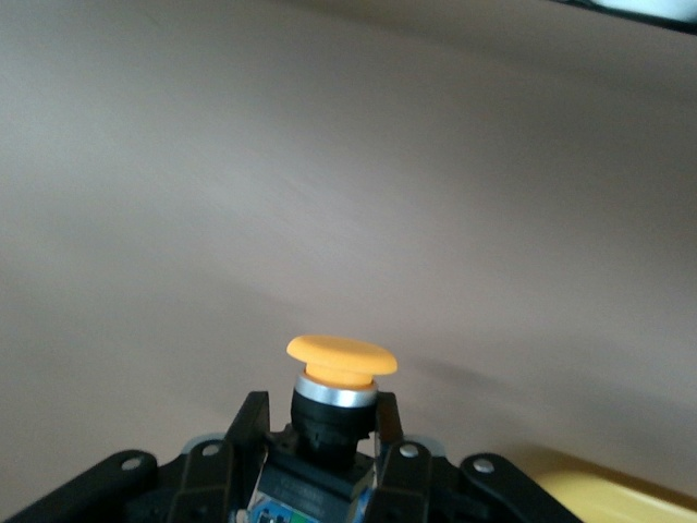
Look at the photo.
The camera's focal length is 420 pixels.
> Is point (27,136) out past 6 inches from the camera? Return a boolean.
true
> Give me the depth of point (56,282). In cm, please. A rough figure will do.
29 centimetres
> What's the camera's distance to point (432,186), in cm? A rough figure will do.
25 centimetres
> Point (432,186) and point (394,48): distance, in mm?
87 millimetres
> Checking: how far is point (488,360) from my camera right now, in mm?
236 millimetres
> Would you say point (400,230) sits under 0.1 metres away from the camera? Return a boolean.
false
